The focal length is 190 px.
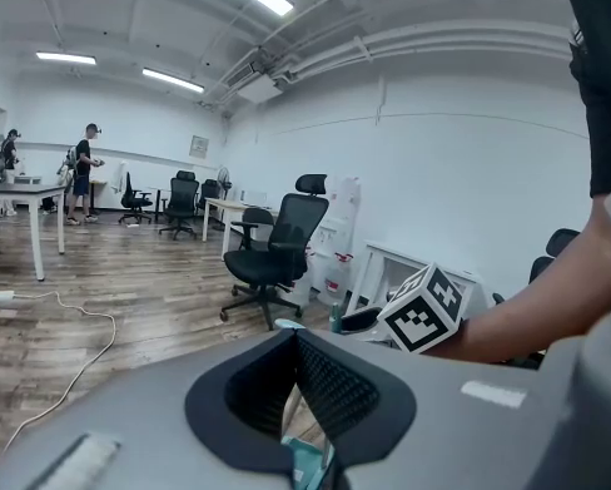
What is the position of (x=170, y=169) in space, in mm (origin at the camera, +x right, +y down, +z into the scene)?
(-3312, -1874, 3825)

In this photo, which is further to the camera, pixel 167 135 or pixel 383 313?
pixel 167 135

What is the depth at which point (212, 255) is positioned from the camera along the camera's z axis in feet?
7.992

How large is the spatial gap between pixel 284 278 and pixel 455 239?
1530mm

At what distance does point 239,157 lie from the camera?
12.774 ft

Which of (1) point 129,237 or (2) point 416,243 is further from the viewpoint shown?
(1) point 129,237

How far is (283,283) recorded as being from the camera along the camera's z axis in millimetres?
1251

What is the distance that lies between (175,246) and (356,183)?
2556 mm

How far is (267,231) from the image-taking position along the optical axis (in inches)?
126.85

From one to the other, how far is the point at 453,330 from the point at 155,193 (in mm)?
5376

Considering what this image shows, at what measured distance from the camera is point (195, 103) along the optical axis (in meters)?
3.599

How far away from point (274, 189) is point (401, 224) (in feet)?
6.778

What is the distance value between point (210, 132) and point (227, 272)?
13.953 ft

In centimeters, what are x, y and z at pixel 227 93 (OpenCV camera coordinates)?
(-162.3, -325.6, 316.4)

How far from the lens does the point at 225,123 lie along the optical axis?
14.316 feet

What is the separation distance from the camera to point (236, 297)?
5.228 ft

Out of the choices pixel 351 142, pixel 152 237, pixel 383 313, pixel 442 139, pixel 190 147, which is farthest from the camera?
pixel 190 147

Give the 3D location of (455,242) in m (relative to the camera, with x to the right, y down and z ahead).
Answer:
(1.352, -0.018, 1.478)

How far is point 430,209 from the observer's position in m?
1.614

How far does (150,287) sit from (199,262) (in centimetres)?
79.8

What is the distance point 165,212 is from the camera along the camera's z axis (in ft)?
8.460

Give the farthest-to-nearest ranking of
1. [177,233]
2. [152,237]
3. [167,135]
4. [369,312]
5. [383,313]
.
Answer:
[167,135] → [177,233] → [152,237] → [369,312] → [383,313]

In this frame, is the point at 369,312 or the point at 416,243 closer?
the point at 369,312
